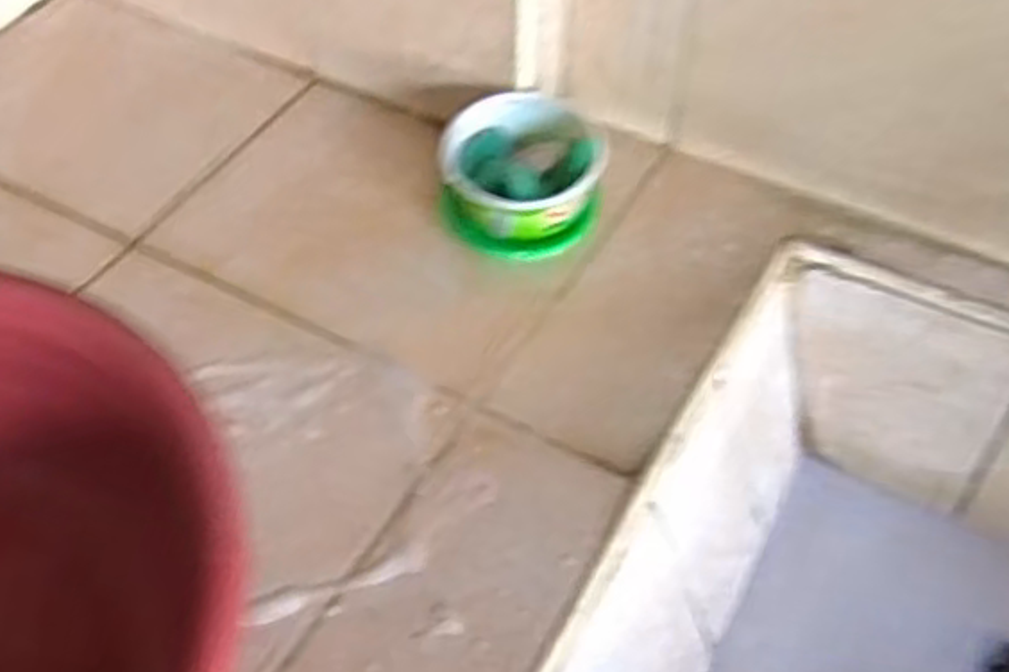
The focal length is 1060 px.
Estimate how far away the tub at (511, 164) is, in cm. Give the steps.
Edge pixels: (436, 161), (607, 161)
True size: about 12.6 cm
Size in pixels = 607 - 436 = 171 px
Depth = focal length * true size / size in pixels = 1060 * 12.6 / 171 = 78.1 cm
